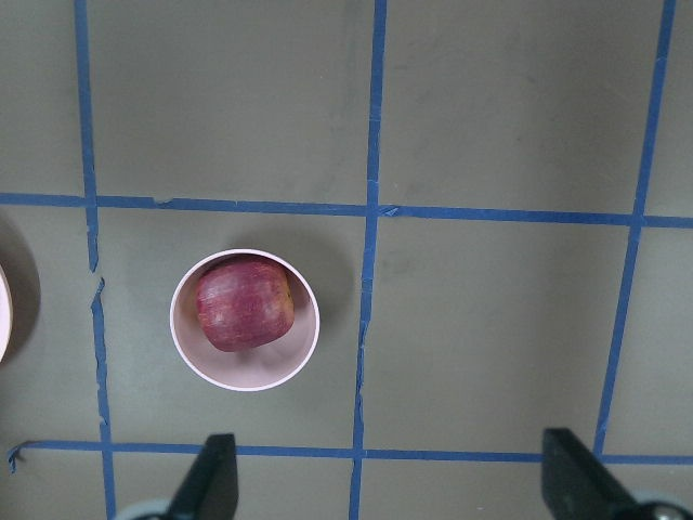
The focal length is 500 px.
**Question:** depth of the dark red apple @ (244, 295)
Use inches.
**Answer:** 15.3in

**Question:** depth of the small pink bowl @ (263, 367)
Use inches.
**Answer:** 17.1in

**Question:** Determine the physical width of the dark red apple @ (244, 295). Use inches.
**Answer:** 2.9in

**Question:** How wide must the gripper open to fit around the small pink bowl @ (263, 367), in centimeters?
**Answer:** 11.8cm

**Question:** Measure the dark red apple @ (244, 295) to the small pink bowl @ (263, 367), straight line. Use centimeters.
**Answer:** 8.1cm

